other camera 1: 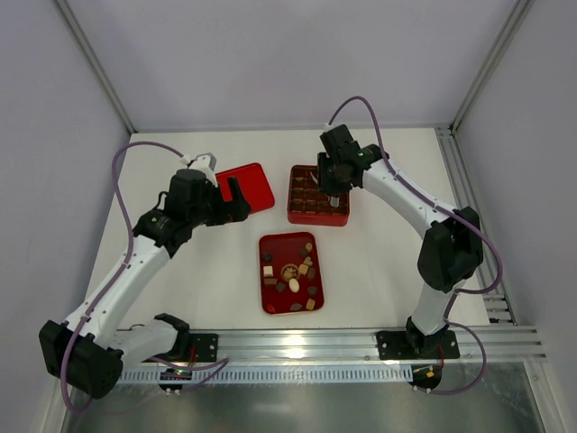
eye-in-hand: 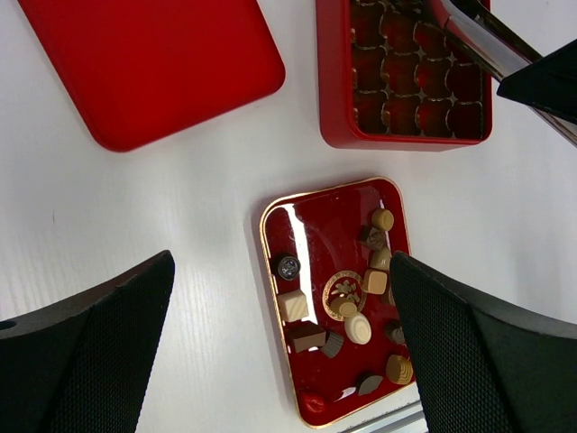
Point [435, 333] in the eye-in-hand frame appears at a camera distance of 11 centimeters.
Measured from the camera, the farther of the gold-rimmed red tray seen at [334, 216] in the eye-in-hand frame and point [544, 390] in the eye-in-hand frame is the gold-rimmed red tray seen at [334, 216] in the eye-in-hand frame.
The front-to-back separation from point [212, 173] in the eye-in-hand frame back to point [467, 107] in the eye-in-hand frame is 6 centimeters.
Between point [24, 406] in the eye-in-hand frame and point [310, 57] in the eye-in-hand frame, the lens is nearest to point [24, 406] in the eye-in-hand frame.
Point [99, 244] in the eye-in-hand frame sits 30 centimeters from the camera.
